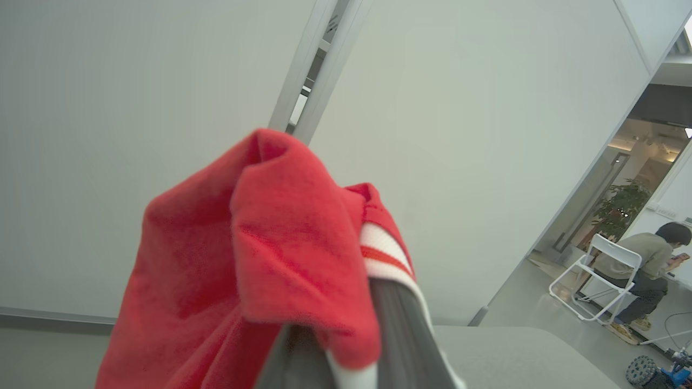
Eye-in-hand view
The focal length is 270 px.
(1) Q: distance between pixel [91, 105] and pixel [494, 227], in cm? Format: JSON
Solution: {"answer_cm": 105.2}
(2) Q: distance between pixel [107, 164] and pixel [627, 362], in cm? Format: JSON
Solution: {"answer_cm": 344.3}
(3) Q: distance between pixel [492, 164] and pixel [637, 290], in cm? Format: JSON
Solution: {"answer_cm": 272.7}
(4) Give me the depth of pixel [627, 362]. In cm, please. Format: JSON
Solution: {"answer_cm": 199.9}
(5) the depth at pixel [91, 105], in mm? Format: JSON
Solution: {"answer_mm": 396}
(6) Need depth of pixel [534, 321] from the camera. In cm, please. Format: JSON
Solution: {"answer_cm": 201.0}
